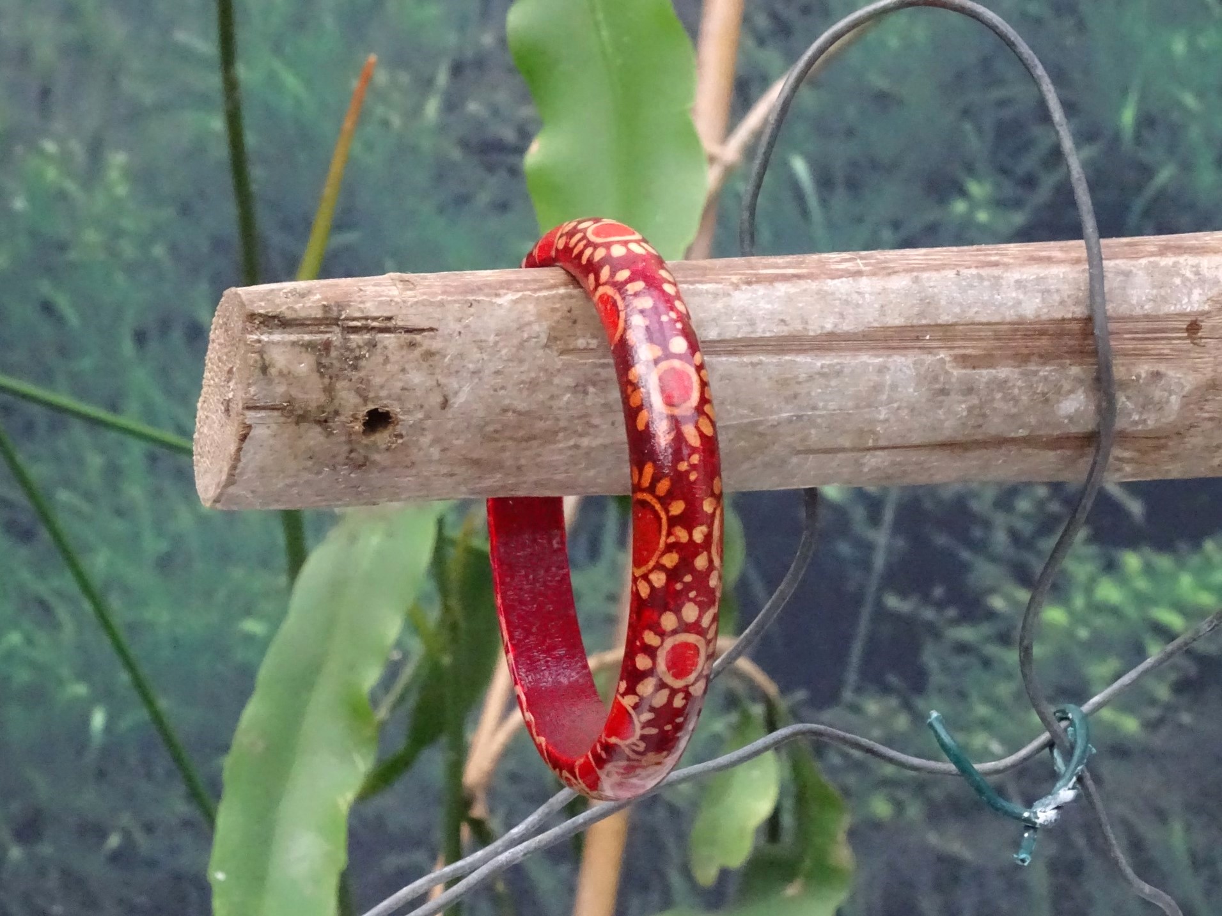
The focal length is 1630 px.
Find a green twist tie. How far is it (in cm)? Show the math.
Pixel: (1043, 804)
Edge pixels: (963, 777), (1081, 773)
Apparent span = √((1081 - 963)² + (777 - 773)²) = 118 px
Real span ≈ 1.7 cm
Distance from the camera = focal length · real span / apparent span = 1630 · 1.7 / 118 = 23.5 cm
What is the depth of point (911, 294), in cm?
23.1
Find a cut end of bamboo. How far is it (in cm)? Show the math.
Pixel: (221, 402)
Edge pixels: (211, 505), (233, 289)
Apparent span = √((233 - 211)² + (505 - 289)²) = 217 px
Real span ≈ 2.9 cm
Distance from the camera = focal length · real span / apparent span = 1630 · 2.9 / 217 = 21.8 cm
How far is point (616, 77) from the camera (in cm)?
30.4
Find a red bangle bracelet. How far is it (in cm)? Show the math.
Pixel: (658, 537)
Edge pixels: (605, 796), (639, 234)
Apparent span = √((639 - 605)² + (796 - 234)²) = 563 px
Real span ≈ 7.1 cm
Distance from the camera = focal length · real span / apparent span = 1630 · 7.1 / 563 = 20.6 cm
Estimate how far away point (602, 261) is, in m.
0.214
